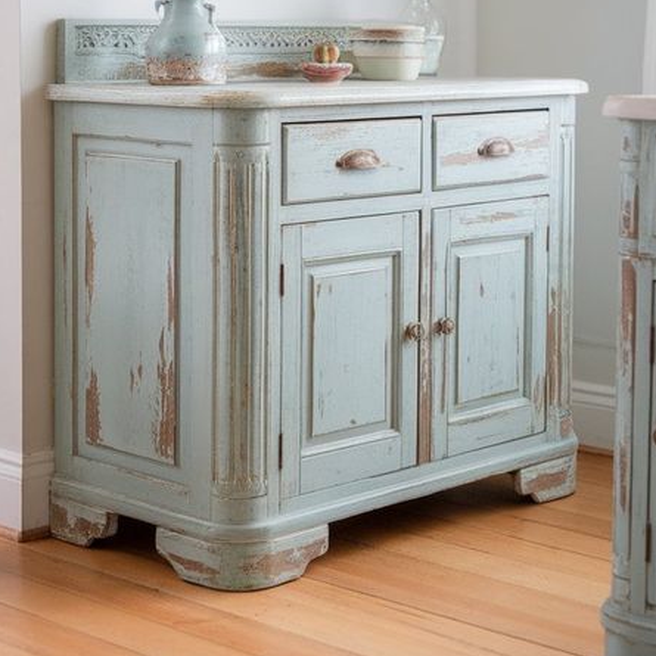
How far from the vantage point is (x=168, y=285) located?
9.81 ft

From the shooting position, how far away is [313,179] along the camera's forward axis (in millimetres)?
2963

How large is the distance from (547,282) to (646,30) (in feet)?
2.19

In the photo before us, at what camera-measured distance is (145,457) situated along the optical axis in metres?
3.09

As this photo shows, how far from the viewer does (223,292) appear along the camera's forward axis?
2.90m

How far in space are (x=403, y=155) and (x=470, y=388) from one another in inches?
21.1

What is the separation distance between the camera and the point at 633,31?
3903mm

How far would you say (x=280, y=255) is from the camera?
9.62ft

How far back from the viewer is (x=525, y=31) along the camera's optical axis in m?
4.10

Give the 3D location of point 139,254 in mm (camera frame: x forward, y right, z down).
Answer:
(3036, -353, -138)

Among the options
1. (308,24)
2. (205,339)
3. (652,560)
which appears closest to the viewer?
(652,560)

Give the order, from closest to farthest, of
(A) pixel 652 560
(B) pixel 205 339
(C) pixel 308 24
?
(A) pixel 652 560 < (B) pixel 205 339 < (C) pixel 308 24

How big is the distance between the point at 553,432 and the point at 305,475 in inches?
30.7

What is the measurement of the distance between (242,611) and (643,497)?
0.77m

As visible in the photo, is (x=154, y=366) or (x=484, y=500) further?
(x=484, y=500)

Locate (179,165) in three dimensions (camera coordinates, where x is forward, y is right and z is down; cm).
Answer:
(294, -27, -29)

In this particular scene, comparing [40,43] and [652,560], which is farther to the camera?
[40,43]

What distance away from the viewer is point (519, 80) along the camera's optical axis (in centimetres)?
341

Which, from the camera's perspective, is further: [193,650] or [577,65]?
[577,65]

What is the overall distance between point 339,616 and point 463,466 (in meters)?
0.66

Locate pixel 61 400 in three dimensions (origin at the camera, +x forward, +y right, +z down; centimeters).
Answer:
(324, -53, 14)

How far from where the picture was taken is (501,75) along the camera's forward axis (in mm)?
4140

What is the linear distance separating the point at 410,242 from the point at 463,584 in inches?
26.2
